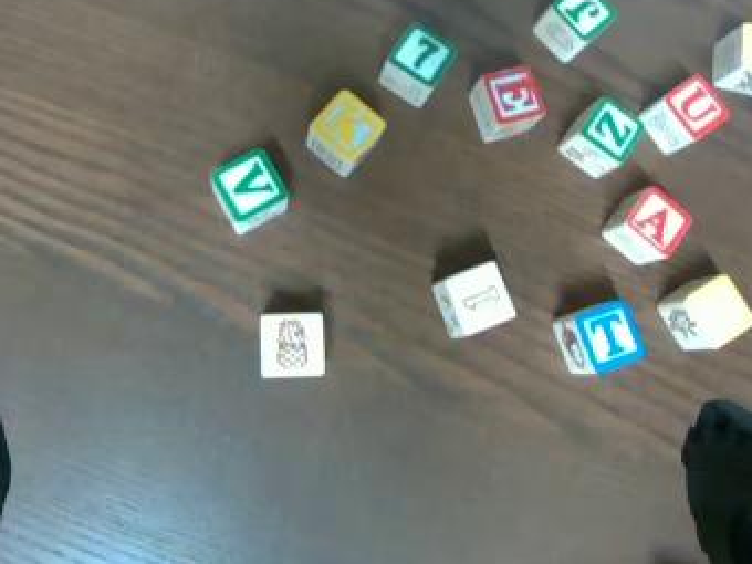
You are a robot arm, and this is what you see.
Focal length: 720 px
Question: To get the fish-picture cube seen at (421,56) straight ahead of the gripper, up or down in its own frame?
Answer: down

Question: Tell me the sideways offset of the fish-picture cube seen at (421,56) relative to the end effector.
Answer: right 4.4 cm

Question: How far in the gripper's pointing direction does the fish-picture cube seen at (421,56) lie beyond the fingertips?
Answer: around 31.5 cm

